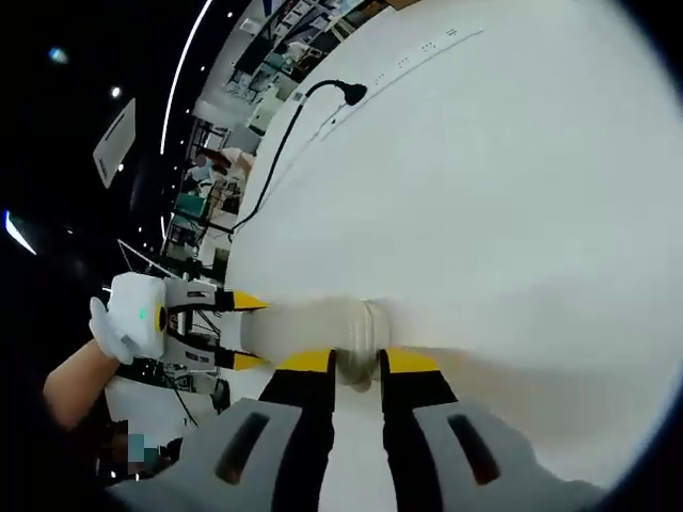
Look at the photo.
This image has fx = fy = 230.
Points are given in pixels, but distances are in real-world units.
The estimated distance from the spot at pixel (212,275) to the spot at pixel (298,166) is 58.5 cm.
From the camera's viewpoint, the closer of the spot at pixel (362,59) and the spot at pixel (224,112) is the spot at pixel (362,59).
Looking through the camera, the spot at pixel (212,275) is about 70.1 cm away.
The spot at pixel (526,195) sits 9.8 cm from the camera.
